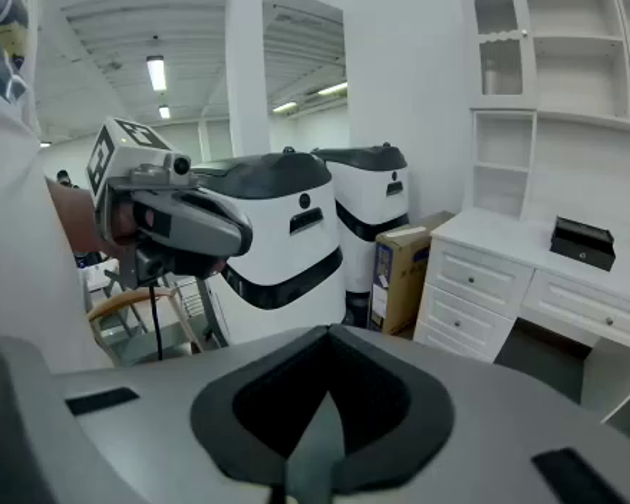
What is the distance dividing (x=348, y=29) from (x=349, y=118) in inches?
31.17

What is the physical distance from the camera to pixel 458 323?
2.619ft

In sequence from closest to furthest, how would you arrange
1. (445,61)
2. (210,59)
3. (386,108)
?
(445,61) < (386,108) < (210,59)

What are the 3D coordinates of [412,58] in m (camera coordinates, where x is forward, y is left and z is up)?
(0.982, -0.609, 1.224)

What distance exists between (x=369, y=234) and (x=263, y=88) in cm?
124.6

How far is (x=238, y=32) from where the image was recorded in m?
0.99

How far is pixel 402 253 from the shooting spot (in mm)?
895

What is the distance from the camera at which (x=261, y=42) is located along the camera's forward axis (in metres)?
1.09

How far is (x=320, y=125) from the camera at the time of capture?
4.41 metres

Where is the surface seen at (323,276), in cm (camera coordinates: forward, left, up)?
(90.3, -3.5, -10.2)

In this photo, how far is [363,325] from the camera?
4.497 feet

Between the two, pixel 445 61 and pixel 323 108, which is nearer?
pixel 445 61

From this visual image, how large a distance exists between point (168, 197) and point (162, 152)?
0.06 m

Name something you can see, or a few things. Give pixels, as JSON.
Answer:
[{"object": "box", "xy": [580, 241]}]

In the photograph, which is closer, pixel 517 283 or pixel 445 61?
pixel 517 283

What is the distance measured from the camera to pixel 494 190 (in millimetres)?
937

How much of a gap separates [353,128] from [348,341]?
192.7cm

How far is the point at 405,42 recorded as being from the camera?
0.96m
